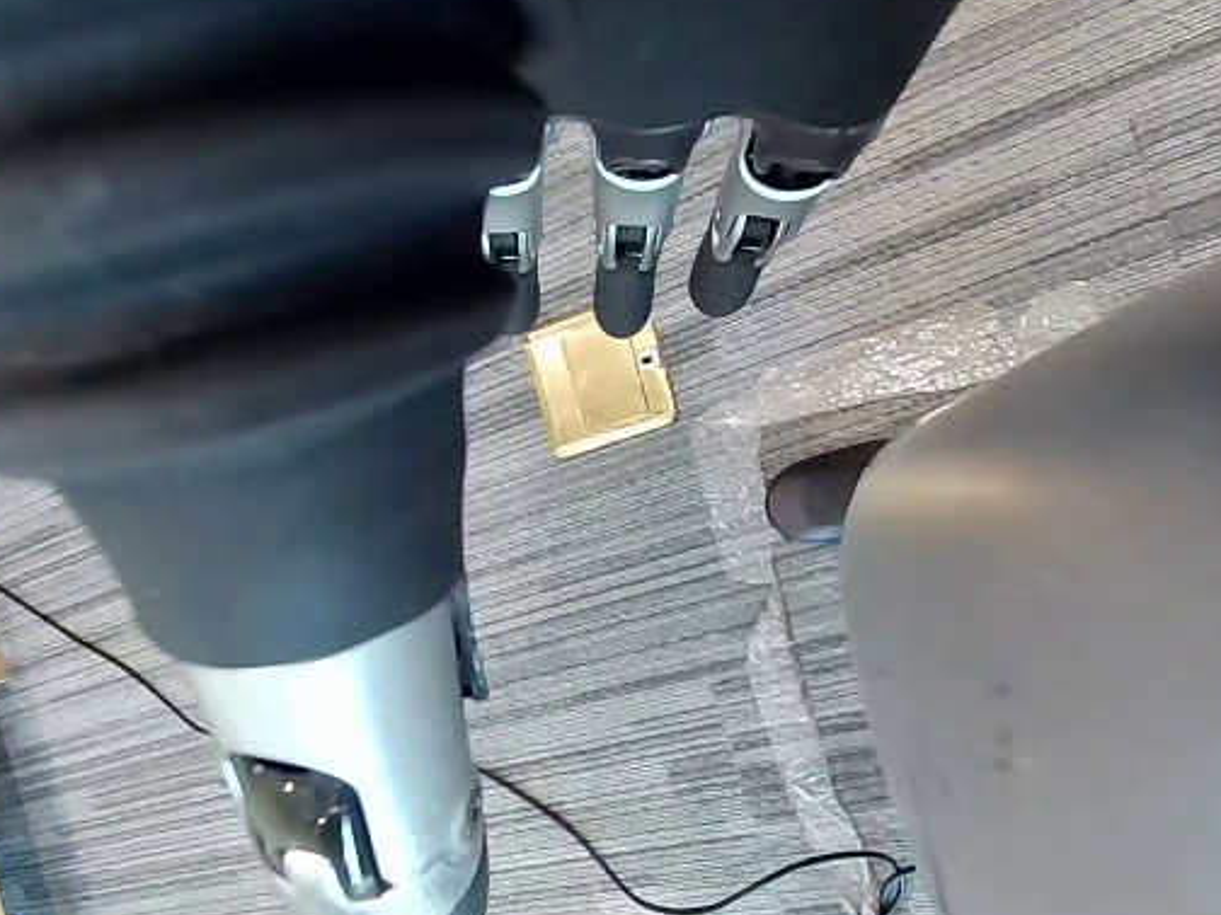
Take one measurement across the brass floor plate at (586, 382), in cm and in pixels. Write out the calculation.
Actual size: about 10.9 cm
Endpoints: (539, 397), (659, 360)
Size in the image = sqrt((659 - 539)^2 + (397 - 360)^2) = 126 px
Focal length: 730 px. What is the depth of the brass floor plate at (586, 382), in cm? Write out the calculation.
Depth = focal length * actual size / size in the image = 730 * 10.9 / 126 = 63.2 cm
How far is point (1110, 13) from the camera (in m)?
0.516
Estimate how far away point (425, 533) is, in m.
0.058
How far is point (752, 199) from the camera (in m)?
0.135
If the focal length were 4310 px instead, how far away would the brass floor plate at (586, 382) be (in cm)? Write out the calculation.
Depth = focal length * actual size / size in the image = 4310 * 10.9 / 126 = 372.8 cm
